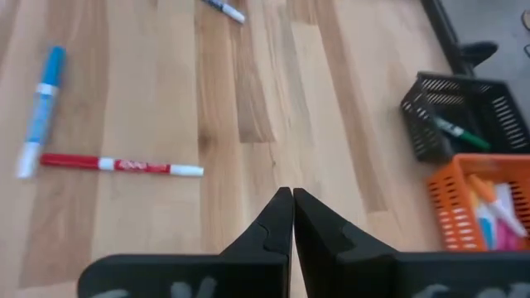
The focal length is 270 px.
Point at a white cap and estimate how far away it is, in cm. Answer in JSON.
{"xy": [28, 161], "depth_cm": 22.6}
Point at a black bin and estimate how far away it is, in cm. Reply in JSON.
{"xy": [472, 102], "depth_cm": 39.2}
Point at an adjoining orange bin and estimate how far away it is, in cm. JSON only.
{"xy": [505, 169], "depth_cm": 33.1}
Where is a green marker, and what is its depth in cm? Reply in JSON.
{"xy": [455, 131], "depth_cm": 36.4}
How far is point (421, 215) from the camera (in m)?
0.313
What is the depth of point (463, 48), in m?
0.415
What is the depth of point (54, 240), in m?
0.212
